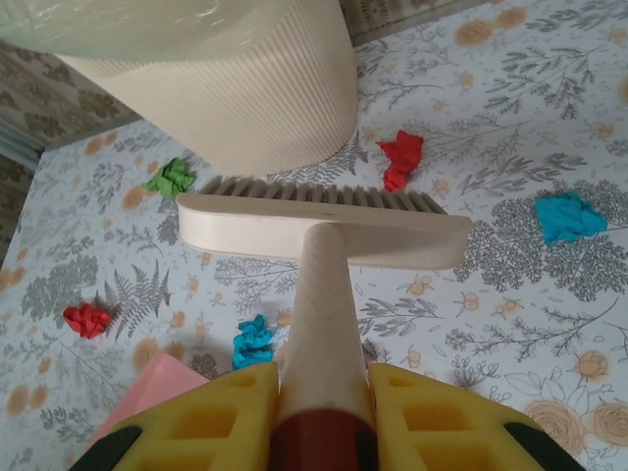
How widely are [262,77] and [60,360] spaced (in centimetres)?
45.3

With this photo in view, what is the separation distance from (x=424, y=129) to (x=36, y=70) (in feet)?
2.00

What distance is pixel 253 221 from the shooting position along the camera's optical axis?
0.19m

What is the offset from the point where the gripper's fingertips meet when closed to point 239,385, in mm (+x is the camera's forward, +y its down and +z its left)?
(-12, -4, 18)

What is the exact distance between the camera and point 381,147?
41.7cm

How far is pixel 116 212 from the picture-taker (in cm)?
56.7

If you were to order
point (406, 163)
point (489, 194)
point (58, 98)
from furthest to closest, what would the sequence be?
point (58, 98), point (406, 163), point (489, 194)

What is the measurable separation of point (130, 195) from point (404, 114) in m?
0.41

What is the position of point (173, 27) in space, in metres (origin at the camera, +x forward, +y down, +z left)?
(0.243, -0.133, 0.092)

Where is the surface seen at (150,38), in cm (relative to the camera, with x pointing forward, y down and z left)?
(24.9, -12.9, 10.9)

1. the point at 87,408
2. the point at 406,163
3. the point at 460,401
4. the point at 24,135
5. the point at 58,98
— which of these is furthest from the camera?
the point at 24,135

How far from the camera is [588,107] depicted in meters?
0.35

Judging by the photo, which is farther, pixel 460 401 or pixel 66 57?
pixel 66 57

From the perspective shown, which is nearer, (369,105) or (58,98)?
(369,105)

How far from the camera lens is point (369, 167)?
42.2 centimetres

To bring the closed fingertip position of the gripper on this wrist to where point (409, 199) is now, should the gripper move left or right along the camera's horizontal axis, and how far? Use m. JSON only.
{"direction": "right", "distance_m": 0.057}

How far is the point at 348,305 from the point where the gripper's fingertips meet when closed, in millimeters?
30

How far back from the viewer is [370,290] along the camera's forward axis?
0.37 m

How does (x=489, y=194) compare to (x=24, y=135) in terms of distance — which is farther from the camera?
(x=24, y=135)

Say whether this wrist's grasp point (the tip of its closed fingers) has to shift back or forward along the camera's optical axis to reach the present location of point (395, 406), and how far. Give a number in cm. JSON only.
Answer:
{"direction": "back", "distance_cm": 2.2}

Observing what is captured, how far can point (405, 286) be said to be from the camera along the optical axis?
35.7 cm

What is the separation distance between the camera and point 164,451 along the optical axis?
0.197 ft

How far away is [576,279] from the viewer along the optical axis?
11.97 inches

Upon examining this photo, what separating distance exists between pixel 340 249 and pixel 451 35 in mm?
400

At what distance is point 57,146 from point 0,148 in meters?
0.09

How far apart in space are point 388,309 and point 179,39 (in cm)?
27.4

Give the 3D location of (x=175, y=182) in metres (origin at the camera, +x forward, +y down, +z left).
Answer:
(0.511, -0.071, 0.189)
